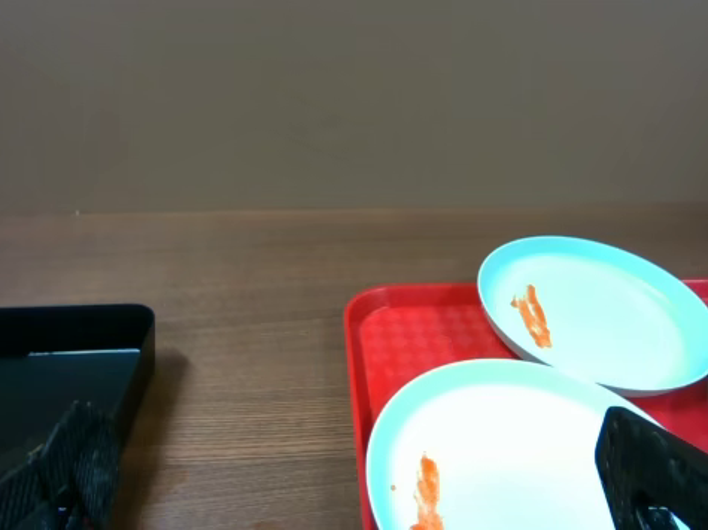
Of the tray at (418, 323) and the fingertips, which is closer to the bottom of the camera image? The fingertips
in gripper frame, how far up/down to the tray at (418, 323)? Down: 150mm
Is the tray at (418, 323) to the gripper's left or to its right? Right
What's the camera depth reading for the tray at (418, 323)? 404mm
